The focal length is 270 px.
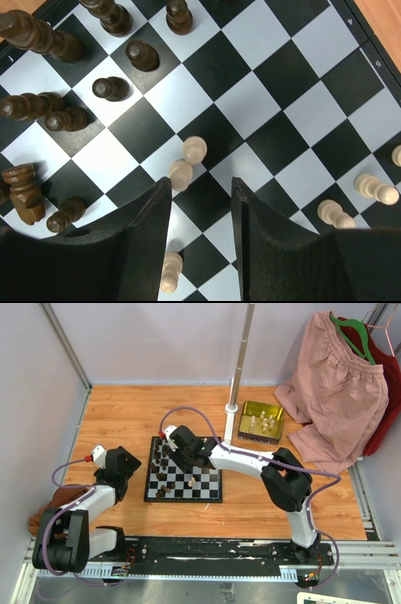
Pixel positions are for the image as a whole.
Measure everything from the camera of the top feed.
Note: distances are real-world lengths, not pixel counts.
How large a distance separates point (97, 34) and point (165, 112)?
0.204ft

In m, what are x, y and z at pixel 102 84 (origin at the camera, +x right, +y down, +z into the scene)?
(-0.052, -0.035, 0.144)

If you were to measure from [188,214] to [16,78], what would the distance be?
0.139 meters

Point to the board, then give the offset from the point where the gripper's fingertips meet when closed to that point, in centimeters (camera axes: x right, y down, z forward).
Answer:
(291,88), offset (5.8, -5.9, 2.3)

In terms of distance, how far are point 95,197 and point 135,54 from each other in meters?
0.099

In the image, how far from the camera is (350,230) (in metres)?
0.033

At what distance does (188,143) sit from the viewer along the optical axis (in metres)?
0.166

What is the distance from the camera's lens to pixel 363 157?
18.1 centimetres

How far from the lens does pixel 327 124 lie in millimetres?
176

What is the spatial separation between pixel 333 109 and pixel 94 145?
0.159 m

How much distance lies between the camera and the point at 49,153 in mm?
178

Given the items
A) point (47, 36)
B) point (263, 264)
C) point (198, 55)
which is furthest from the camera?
point (198, 55)

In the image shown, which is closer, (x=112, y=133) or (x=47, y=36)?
(x=47, y=36)

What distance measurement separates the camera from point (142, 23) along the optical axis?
0.164 metres

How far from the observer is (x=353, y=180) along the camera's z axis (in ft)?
0.604

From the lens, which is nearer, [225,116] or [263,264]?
[263,264]

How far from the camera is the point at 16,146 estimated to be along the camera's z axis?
17.7 cm

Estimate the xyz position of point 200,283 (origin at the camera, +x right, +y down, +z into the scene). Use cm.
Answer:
(0.0, 9.7, 19.7)
